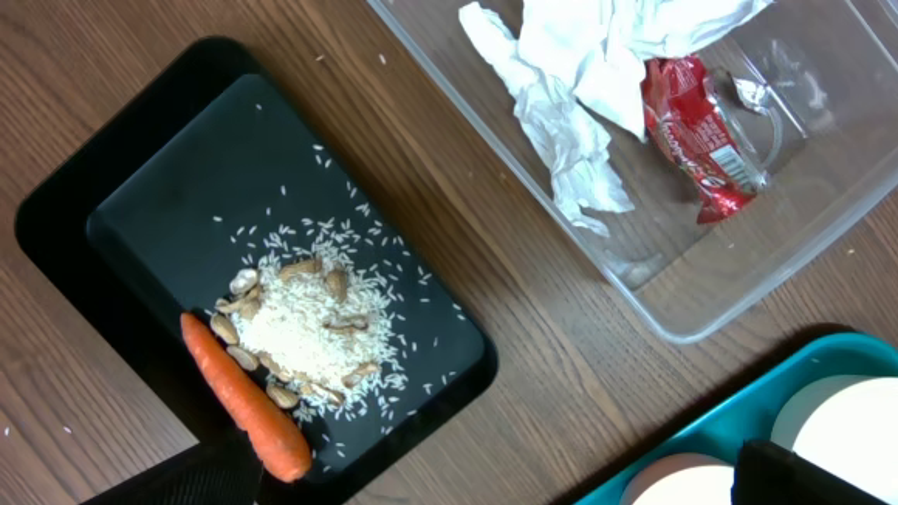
If the frame were rotated by two half-turns, where would the red wrapper sit relative to the carrot, right or left? right
Which arrow key, right or left, moves a cursor on this image from the carrot toward the red wrapper? right
If the photo were rotated a quarter turn clockwise, would the black tray at <191, 160> end up nearer the top or bottom? top
Which is safer from a crop that removes the bottom part of the photo, the red wrapper or the carrot? the red wrapper
Ranked by vertical place in the image, with rank 1 nearest the top edge, which of the red wrapper or the carrot has the lower-numbered rank? the red wrapper
